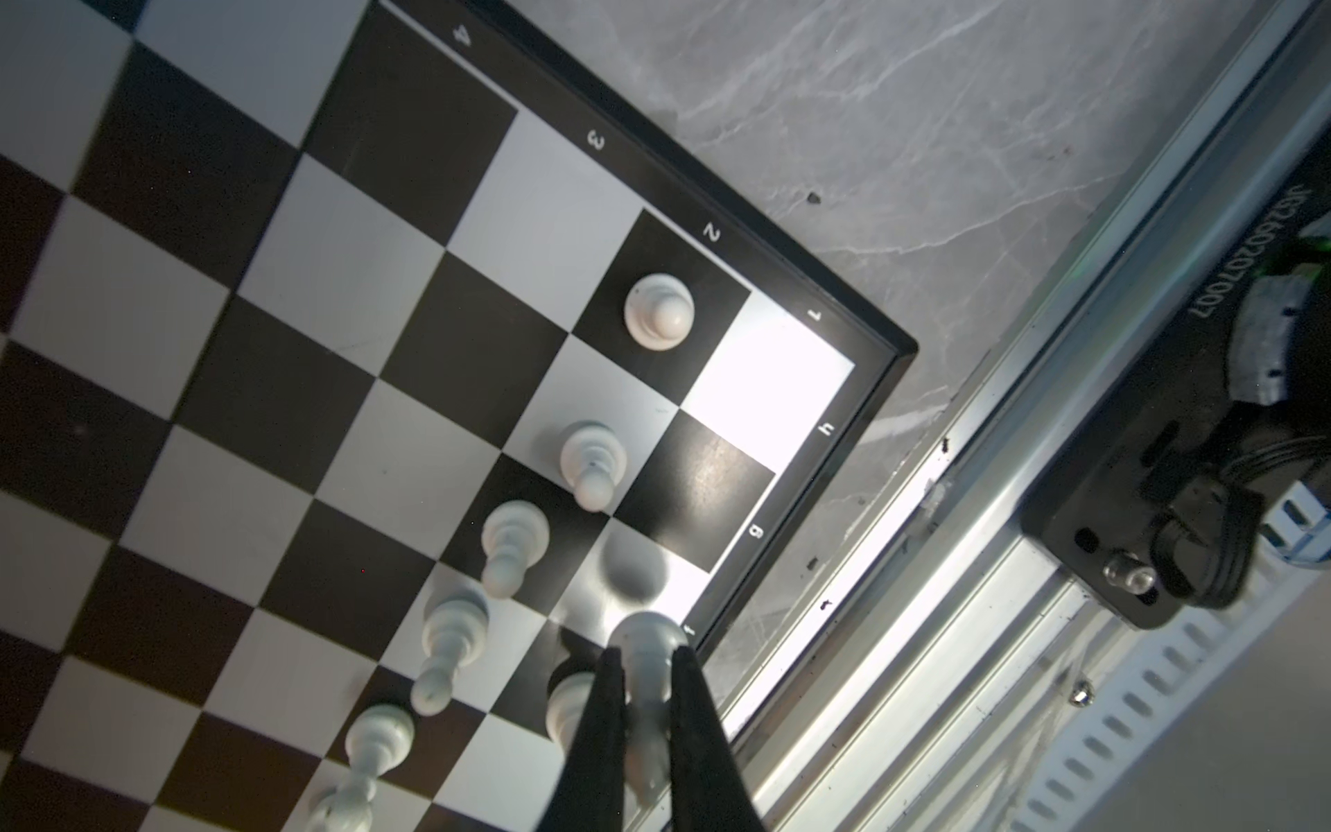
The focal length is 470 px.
Which side of the image would the board at column 349, row 212 move toward on its way to the pawn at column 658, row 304, the left or the right? right
Would the gripper, opening to 3.2 cm, be too small for the pawn? Reply YES or NO. NO.
